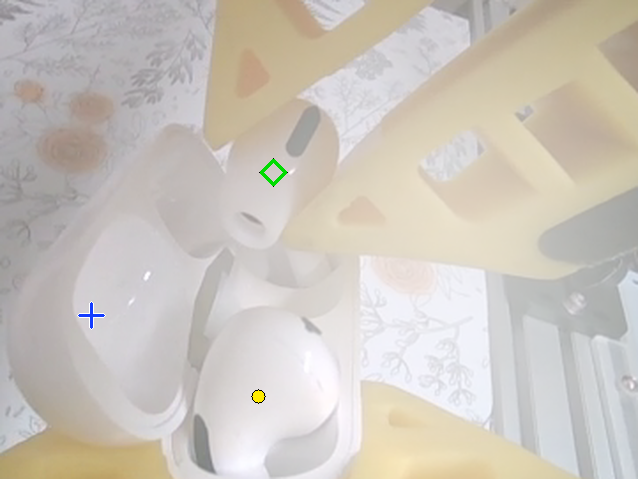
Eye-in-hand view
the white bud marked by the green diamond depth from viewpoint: 0.092 m
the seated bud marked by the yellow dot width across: 0.016 m
